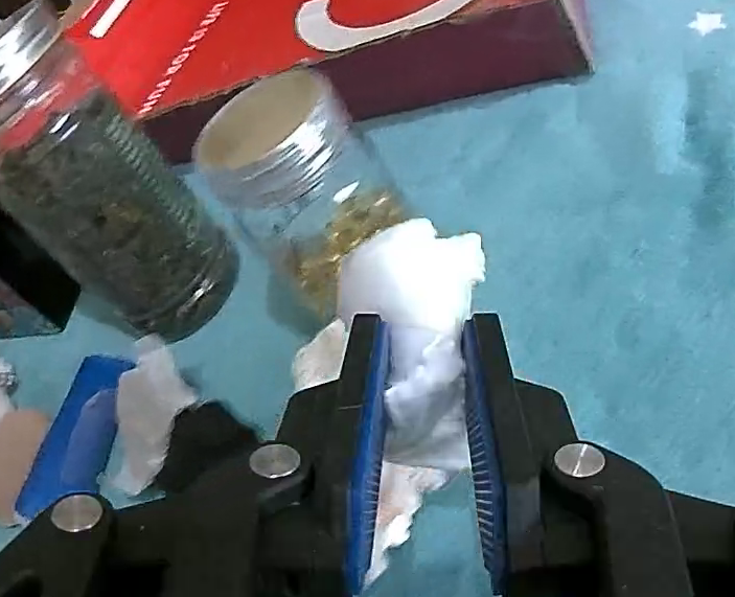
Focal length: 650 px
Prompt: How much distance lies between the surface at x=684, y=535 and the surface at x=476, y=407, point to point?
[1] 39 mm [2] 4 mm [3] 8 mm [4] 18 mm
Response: [1]

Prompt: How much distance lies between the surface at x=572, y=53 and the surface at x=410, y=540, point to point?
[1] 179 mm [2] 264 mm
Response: [1]

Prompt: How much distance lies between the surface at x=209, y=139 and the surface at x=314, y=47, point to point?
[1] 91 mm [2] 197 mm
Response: [2]

